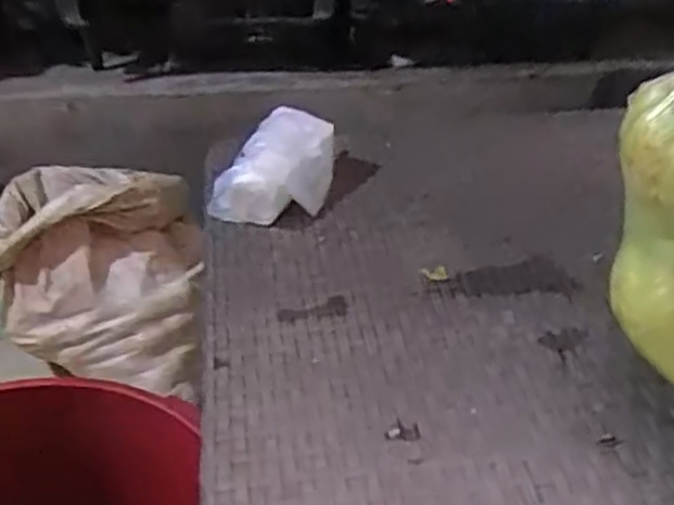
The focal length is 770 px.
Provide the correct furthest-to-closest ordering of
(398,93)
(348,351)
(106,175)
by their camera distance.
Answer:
(398,93) > (106,175) > (348,351)

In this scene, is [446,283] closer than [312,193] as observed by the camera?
Yes

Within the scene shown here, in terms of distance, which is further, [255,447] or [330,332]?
[330,332]

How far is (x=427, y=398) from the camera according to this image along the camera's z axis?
51.1cm

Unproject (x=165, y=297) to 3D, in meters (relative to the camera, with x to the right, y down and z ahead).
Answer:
(-0.300, 0.079, 1.336)

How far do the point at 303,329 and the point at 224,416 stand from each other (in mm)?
98

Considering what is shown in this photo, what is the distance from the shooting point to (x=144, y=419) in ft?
2.39

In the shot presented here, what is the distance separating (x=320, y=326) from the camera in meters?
0.57

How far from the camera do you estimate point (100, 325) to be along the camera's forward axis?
1.33 m

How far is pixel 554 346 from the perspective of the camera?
550 mm

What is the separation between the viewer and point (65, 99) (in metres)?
1.54

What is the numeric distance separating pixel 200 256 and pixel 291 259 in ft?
2.64

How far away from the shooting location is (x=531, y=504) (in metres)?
0.45

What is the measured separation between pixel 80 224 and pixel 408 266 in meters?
0.83

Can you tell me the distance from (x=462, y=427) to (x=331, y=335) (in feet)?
0.41

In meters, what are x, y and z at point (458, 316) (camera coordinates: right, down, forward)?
(0.091, 0.049, 0.581)

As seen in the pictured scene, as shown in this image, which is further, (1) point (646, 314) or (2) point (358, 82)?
(2) point (358, 82)

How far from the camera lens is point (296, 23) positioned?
1.51 metres

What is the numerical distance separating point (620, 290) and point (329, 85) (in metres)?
1.20

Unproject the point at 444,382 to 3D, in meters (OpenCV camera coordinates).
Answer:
(0.073, 0.088, 0.523)

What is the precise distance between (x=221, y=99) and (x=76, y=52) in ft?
1.27

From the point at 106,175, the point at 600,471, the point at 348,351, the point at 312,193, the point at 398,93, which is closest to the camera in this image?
the point at 600,471

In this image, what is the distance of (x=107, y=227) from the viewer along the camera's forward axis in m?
1.30
